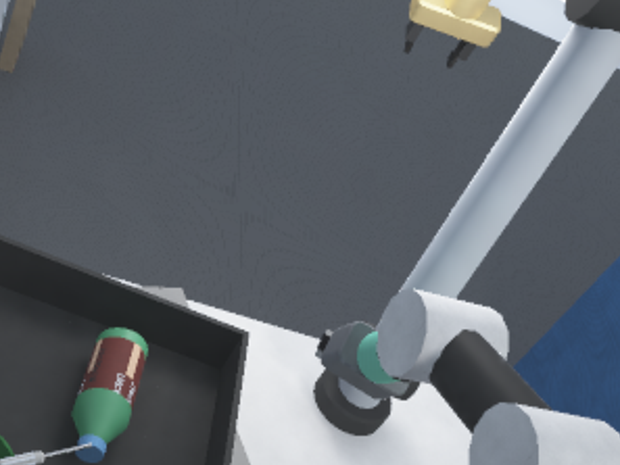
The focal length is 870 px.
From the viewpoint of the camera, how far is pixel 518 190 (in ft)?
3.195

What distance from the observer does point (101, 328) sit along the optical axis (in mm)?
1070

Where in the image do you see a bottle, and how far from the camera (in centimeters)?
[109,390], 92.7 centimeters

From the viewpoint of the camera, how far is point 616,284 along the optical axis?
7.672 feet

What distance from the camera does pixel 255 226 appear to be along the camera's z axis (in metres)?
2.783

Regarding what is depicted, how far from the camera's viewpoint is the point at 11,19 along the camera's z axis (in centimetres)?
265.7

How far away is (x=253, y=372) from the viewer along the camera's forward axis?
1.142 metres
